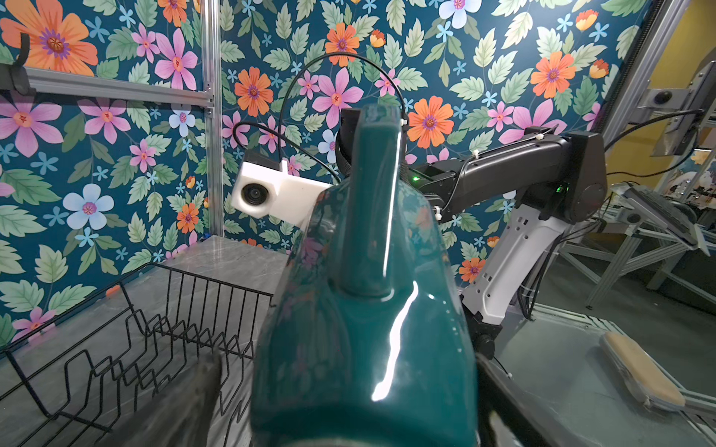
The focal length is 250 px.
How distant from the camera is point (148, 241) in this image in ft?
2.124

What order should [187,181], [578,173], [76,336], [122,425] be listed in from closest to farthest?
[122,425], [578,173], [76,336], [187,181]

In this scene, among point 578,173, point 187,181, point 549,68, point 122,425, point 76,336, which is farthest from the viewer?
point 187,181

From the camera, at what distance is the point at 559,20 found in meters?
0.545

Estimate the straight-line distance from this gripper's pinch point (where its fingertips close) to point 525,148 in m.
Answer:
0.359

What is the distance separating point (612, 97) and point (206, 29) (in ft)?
3.287

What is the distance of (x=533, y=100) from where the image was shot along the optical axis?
1.977 feet

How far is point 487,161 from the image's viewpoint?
313 mm

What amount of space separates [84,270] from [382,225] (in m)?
0.705

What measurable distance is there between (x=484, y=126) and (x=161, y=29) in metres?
0.790

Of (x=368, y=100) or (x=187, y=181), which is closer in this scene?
(x=368, y=100)

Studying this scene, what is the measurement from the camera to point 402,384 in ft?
0.186

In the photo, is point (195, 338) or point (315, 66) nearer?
point (195, 338)

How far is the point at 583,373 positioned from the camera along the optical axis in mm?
573

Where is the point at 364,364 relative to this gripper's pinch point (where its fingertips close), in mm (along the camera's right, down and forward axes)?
(5, -21, -37)

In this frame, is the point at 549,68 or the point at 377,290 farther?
the point at 549,68

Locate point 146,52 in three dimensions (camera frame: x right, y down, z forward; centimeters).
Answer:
(-42.2, -35.0, 53.5)

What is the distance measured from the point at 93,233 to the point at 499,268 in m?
0.788

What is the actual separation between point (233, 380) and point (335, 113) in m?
0.629

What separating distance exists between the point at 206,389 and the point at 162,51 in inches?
29.29

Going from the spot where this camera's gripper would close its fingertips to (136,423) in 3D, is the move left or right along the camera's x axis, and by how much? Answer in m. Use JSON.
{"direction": "left", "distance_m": 0.050}

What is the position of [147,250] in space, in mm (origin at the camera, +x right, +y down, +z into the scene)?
(-509, 60, 650)

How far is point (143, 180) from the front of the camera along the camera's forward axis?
0.598 m

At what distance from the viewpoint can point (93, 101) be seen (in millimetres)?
469

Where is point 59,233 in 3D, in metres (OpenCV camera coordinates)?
(-0.525, 0.012, 0.461)

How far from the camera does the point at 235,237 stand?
90.4 cm

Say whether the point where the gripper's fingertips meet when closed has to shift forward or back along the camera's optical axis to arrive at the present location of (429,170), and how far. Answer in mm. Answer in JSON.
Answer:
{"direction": "forward", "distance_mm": 215}
